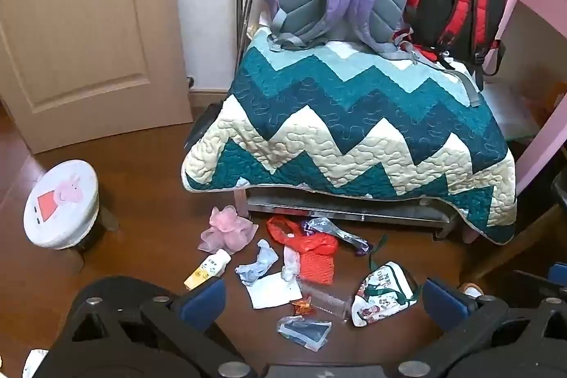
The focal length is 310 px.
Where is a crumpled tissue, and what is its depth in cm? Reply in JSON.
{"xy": [258, 267], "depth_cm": 72.5}
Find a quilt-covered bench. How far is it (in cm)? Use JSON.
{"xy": [348, 130], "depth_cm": 53.7}
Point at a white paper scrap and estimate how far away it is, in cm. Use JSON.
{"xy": [271, 290], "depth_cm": 72.6}
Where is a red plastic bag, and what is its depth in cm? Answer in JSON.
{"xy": [311, 249], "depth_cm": 77.9}
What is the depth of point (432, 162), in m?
0.581
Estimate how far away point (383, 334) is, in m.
0.709
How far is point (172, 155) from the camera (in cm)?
94.5
